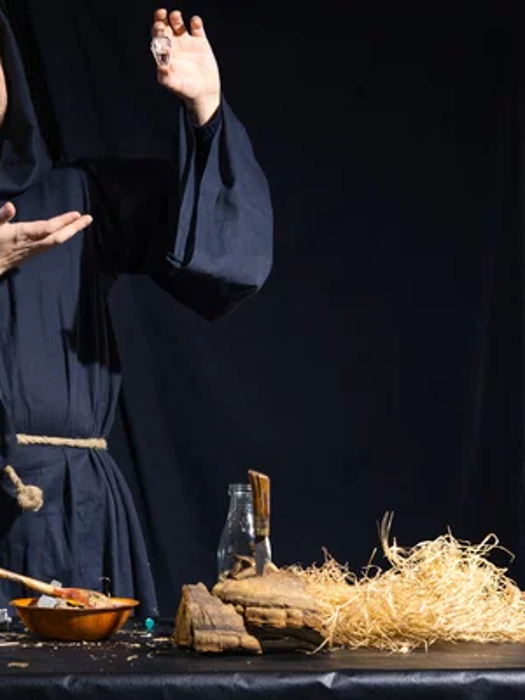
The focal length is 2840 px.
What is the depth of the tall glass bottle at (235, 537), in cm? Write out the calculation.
Edge pixels: (235, 483), (235, 574)
Physical size ≈ 9.9 cm
Size in the image = 574 - 483 = 91 px
Depth = focal length * physical size / size in the image = 2840 * 9.9 / 91 = 309.0 cm
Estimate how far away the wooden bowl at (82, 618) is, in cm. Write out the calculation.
Edge pixels: (11, 605), (138, 605)
Physical size ≈ 12.9 cm
Size in the image = 138 - 11 = 127 px
Depth = focal length * physical size / size in the image = 2840 * 12.9 / 127 = 288.5 cm
